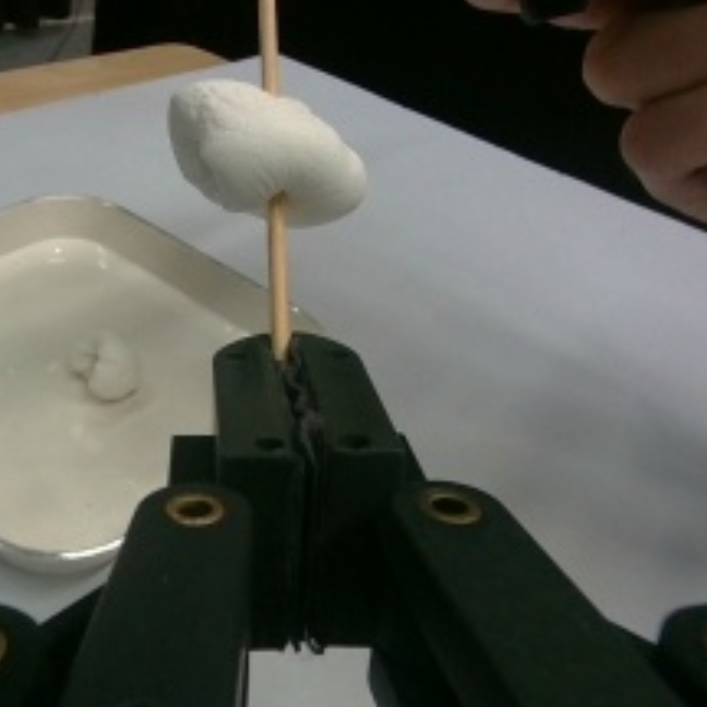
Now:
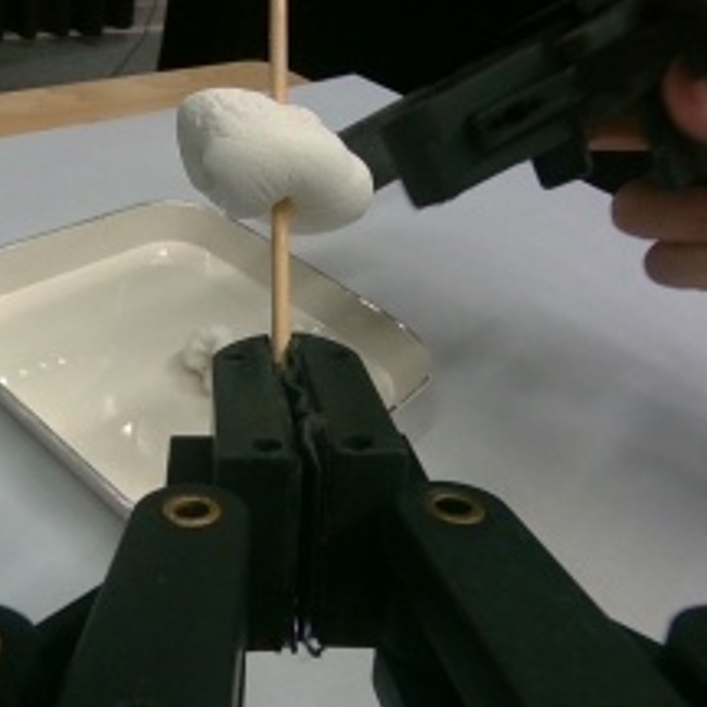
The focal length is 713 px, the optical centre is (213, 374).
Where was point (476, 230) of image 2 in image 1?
[401, 209]
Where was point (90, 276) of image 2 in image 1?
out of view
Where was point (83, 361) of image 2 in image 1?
out of view
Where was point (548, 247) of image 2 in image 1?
[477, 221]
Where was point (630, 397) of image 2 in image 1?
[562, 377]
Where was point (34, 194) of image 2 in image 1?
out of view
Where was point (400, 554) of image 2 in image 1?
on the gripper
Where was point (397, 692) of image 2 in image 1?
on the gripper
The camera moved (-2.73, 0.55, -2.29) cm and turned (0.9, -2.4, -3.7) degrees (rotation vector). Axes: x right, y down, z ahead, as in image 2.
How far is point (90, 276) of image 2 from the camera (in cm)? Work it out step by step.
Match in image 1: out of view, so can't triangulate
Depth by eye ~ 30.7 cm
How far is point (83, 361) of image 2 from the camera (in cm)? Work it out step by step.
Match in image 1: out of view, so can't triangulate
Depth by eye ~ 26.5 cm
